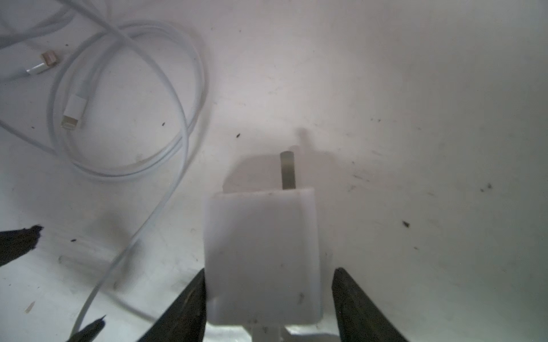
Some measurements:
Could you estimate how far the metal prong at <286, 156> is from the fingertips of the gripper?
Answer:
That's about 0.059 m.
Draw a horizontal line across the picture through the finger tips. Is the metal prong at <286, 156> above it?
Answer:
Yes.
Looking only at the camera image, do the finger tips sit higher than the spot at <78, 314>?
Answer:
Yes.
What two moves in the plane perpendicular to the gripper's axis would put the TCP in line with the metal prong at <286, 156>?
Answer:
Go 0.009 m to the right and 0.045 m up.
